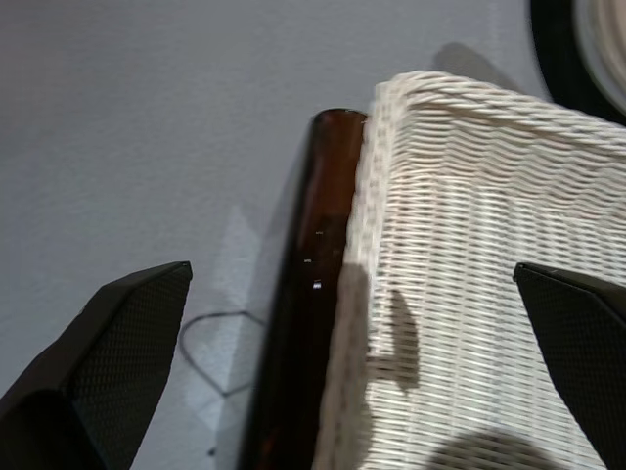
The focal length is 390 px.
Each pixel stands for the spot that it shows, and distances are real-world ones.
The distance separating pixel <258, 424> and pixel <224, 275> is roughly 15.2 in.
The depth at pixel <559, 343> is 3.5 in.
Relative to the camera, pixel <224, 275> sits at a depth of 22.7 in.
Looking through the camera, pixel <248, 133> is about 25.1 in away.
